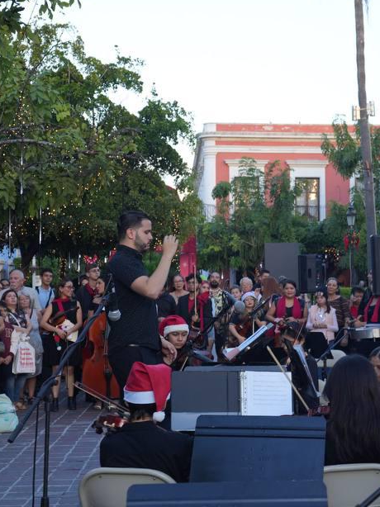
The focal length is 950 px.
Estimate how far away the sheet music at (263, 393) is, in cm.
550.4
